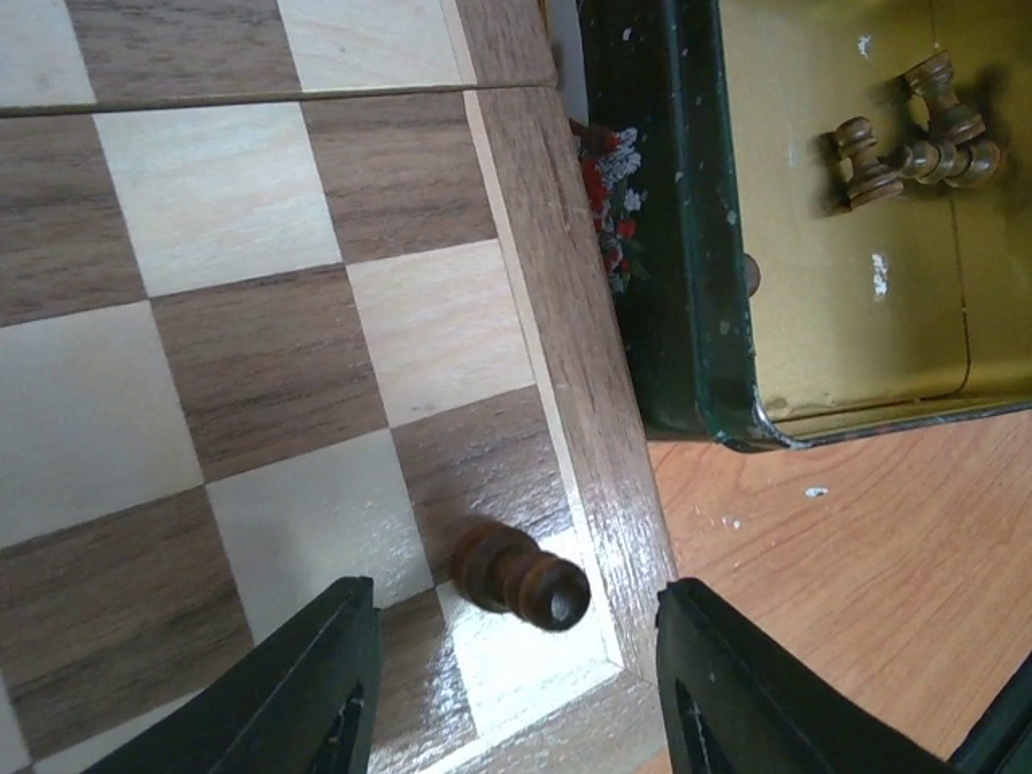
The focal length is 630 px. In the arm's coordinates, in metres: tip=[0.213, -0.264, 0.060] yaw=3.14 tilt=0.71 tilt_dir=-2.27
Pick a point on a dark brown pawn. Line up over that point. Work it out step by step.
Dark brown pawn: at (503, 571)
Going straight down, the gripper lands at: (518, 619)
Gap right in the picture ~ 0.002 m
Gap up in the picture ~ 0.005 m
Picture right, in the arm's axes = (cos(yaw), sin(yaw)) = (cos(3.14), sin(3.14)) = (-1.000, 0.002)
Picture up, in the arm's axes = (-sin(yaw), cos(yaw)) = (-0.002, -1.000)
Move = gap right * picture right + gap up * picture up = 0.002 * (-1.000, 0.002) + 0.005 * (-0.002, -1.000) = (-0.002, -0.005) m
Goal = tip + move = (0.213, -0.264) + (-0.002, -0.005) = (0.211, -0.269) m
Distance to move = sqrt((-0.002)**2 + (-0.005)**2) = 0.005 m
Lined up already (within 0.02 m)? 0.005 < 0.02, so yes
